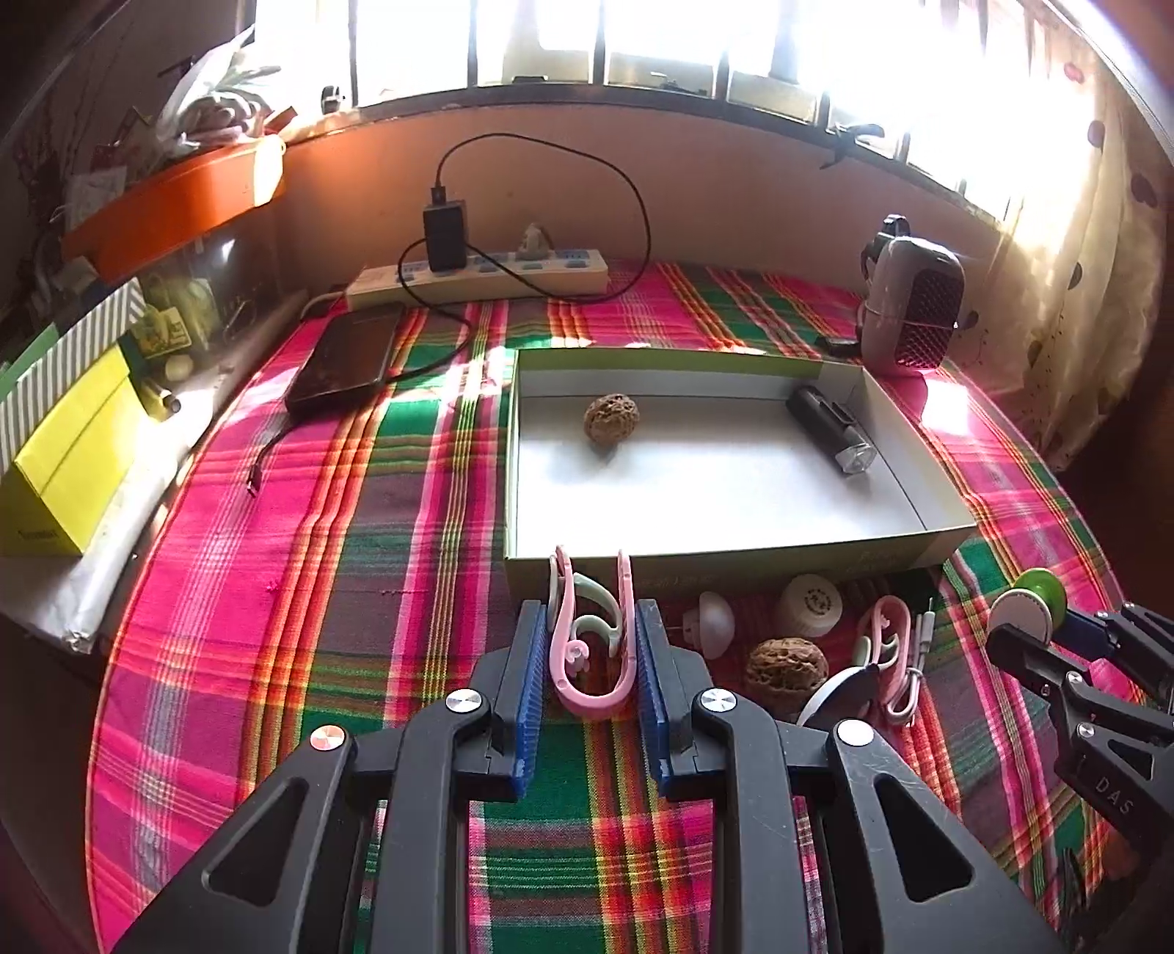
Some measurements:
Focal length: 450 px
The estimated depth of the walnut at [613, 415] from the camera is twenty-three centimetres.
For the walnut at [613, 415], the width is three centimetres.
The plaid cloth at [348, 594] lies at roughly eighteen centimetres from the camera.
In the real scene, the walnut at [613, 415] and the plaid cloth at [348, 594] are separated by sixteen centimetres, point to point.
